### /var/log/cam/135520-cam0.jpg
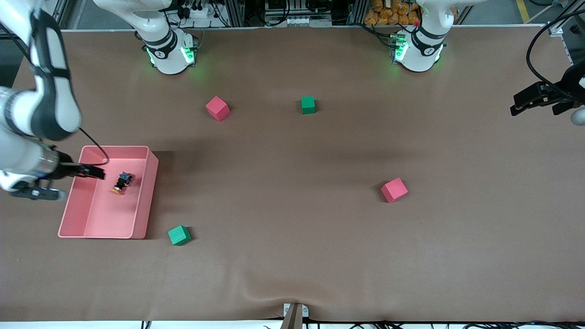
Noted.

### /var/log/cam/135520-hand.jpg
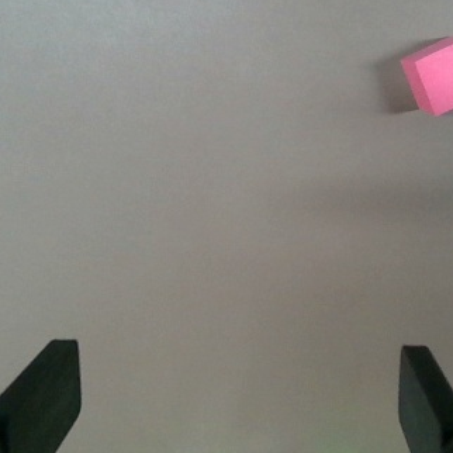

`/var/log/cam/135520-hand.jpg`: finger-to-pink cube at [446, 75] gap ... 43.7 cm
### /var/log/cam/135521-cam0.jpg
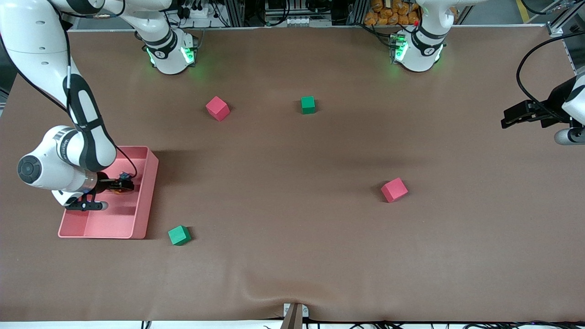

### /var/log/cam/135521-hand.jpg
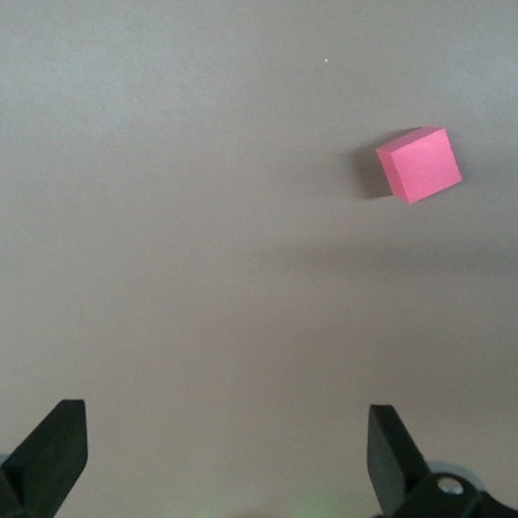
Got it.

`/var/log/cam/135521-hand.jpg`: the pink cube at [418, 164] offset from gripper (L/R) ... right 17.5 cm
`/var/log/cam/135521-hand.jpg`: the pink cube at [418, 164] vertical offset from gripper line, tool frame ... up 12.1 cm
